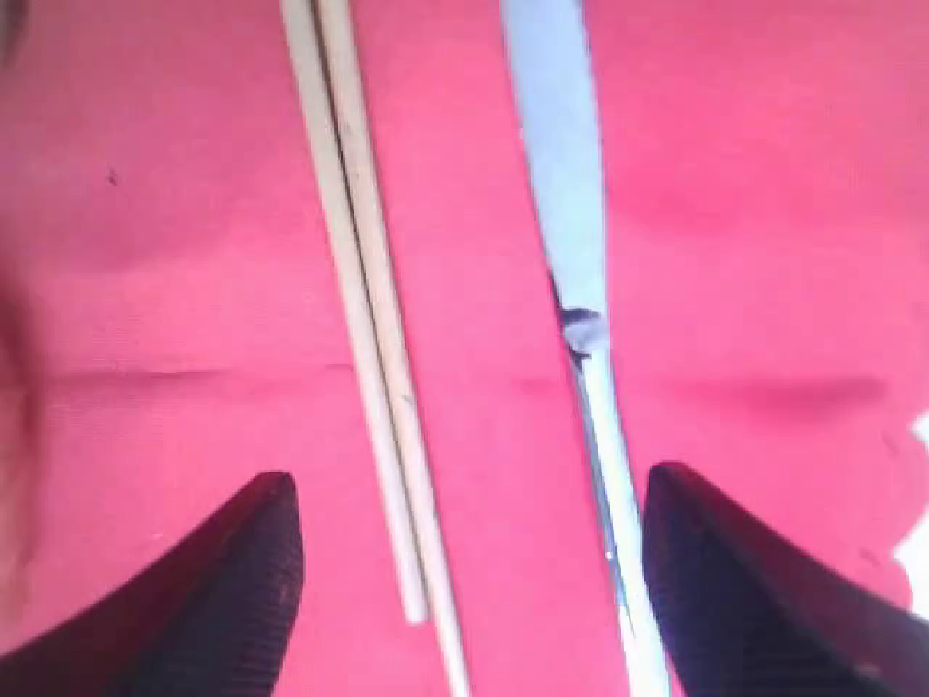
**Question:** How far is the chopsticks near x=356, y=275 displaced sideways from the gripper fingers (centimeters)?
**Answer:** Roughly 2.6 cm to the left.

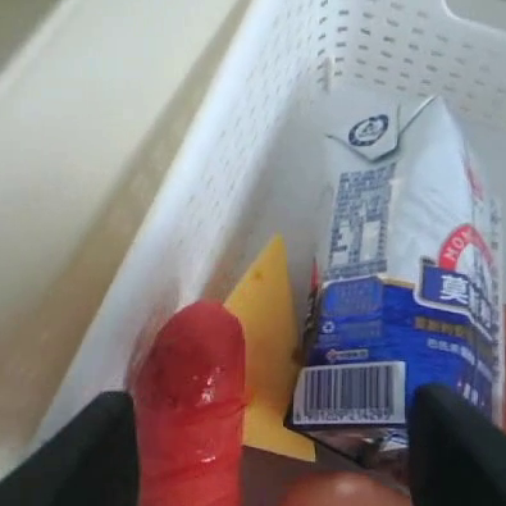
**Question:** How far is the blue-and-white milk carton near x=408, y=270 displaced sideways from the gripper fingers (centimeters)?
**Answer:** Roughly 3.7 cm to the right.

